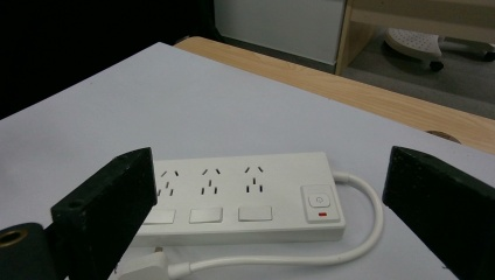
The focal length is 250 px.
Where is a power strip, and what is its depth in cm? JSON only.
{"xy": [258, 198], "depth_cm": 23.5}
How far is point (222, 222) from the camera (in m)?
0.22
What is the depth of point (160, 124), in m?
0.36
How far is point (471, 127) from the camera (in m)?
0.34
